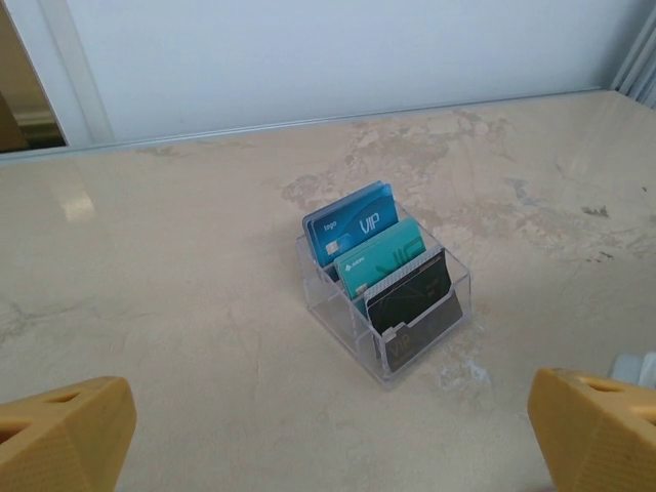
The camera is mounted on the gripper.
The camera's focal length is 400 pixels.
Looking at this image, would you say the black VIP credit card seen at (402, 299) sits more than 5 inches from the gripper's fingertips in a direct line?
yep
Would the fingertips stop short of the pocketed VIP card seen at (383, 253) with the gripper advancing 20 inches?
nope
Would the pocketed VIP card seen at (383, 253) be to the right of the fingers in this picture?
yep
